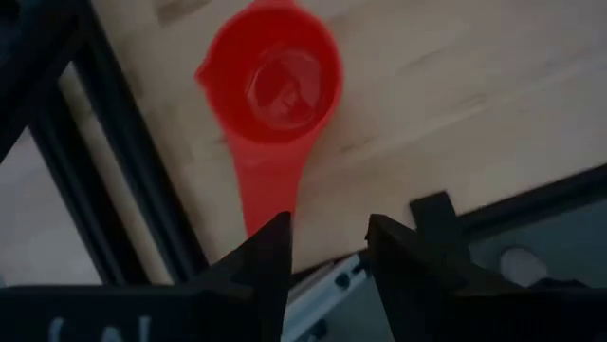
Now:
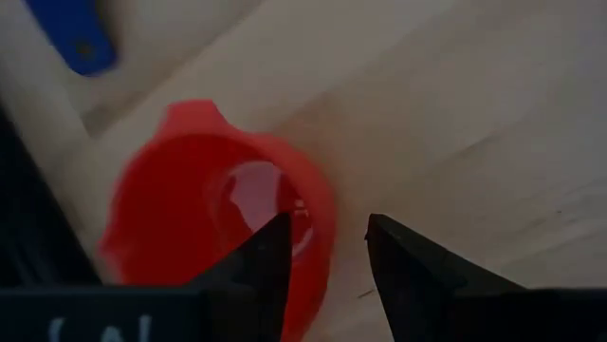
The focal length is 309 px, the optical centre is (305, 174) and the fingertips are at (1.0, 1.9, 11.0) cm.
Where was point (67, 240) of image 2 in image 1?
[131, 102]
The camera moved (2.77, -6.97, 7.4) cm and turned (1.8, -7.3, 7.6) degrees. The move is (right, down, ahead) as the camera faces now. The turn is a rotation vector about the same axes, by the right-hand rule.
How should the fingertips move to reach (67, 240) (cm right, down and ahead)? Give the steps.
Match in image 1: (131, 102)
Lens distortion: small
With the camera's turn undone = (131, 102) rotated by (-1.8, 7.3, -7.6) degrees = (174, 136)
Shift in x = 174 - 67 = 107 px
Pixels from centre = 174 - 305 = -131 px
Depth = (focal length · move right - pixels from centre · move ahead) / shift = (309 · 2.77 - (-131) · 7.4) / 107 = (855.93 - (-969.4)) / 107 = 1825.33 / 107 = 17.1 cm
Right of the camera ≈ -13.4 cm
Down from the camera ≈ 3.7 cm
Offset = (right, down, depth) - fingertips = (-13.4, 3.7, 17.1) - (1.0, 1.9, 11.0) = (-14.4, 1.8, 6.1) cm
Would the fingertips close on that exact spot? no
